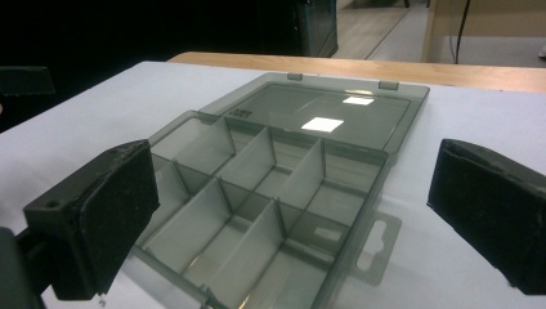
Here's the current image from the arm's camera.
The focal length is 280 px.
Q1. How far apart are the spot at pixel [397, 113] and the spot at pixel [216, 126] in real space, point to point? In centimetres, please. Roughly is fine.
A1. 18 cm.

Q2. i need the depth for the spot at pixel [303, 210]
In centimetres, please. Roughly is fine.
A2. 16 cm.

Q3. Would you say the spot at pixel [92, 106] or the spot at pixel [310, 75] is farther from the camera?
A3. The spot at pixel [92, 106].

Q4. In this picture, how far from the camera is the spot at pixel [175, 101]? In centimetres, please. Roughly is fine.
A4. 40 cm.

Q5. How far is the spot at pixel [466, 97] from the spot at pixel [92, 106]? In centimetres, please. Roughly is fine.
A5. 51 cm.

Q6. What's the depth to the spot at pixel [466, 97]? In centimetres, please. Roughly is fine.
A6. 28 cm.

